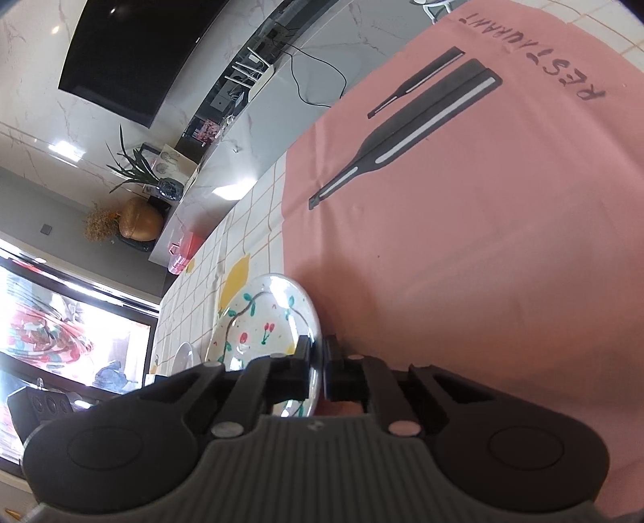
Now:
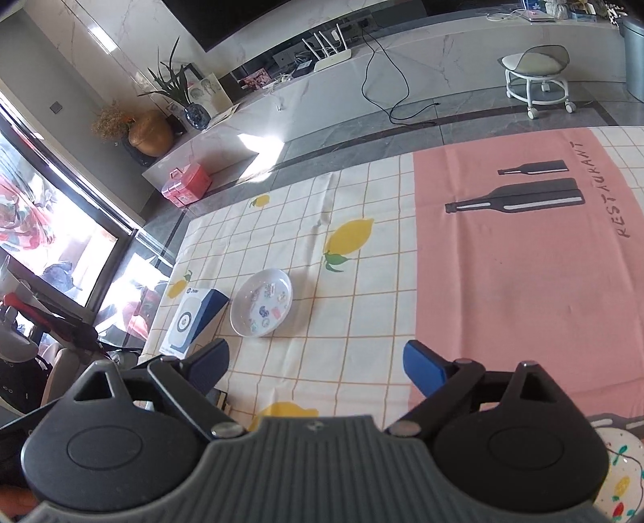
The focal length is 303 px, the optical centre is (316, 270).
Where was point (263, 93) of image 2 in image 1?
[216, 143]
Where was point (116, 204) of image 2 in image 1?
[136, 295]
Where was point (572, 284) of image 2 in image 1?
[515, 245]
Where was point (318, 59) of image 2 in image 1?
[249, 88]
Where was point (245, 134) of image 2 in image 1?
[219, 187]
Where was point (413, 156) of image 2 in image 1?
[286, 153]
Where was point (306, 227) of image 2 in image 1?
[209, 285]
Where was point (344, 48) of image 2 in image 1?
[267, 67]
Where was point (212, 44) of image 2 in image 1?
[151, 118]
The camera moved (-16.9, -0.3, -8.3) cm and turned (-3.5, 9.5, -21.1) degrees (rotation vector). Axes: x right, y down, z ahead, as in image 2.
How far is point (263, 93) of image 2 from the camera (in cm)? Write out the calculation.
Same point in image 1: (216, 143)
Lens distortion: too large to triangulate
Depth ≈ 135.6 cm
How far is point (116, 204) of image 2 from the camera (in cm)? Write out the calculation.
Same point in image 1: (136, 295)
Lens distortion: too large to triangulate
Depth ≈ 189.5 cm
